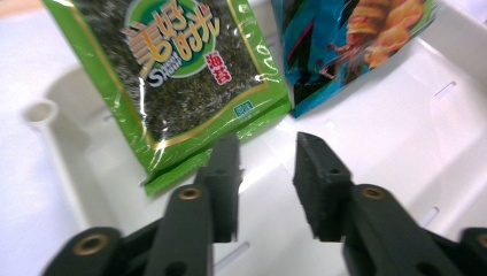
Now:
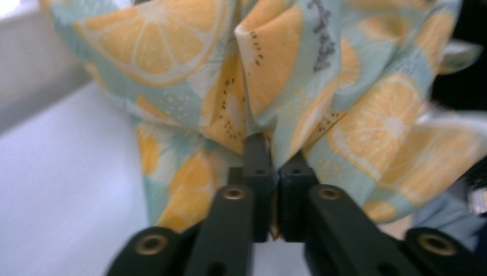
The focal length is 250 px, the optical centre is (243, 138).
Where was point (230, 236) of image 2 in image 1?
on the gripper
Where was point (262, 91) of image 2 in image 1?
out of view
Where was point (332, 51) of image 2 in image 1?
out of view
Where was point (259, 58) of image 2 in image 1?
out of view
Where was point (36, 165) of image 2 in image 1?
out of view
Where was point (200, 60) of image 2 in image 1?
out of view
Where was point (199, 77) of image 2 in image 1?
out of view
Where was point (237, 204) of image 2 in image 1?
on the gripper
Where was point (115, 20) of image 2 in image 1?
out of view
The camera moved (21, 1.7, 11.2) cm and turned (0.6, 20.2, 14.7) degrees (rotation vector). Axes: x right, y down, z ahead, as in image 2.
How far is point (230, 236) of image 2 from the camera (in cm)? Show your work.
Match in image 1: it moves with the camera, so can't triangulate
Depth ~ 5.6 cm
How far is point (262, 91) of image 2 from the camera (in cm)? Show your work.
Match in image 1: out of view, so can't triangulate
Depth ~ 9.2 cm
